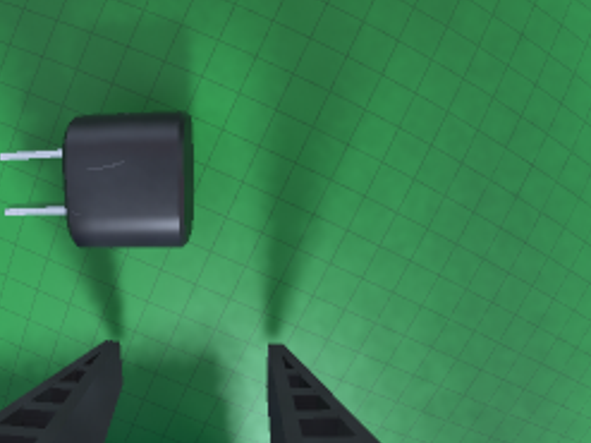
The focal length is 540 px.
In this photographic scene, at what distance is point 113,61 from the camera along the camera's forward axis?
120mm

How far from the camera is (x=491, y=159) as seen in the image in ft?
0.446

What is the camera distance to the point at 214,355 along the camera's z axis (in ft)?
0.461

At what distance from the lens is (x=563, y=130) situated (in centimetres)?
13.6

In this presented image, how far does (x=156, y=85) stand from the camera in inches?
4.84

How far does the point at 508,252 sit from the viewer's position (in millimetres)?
143

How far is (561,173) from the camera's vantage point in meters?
0.139
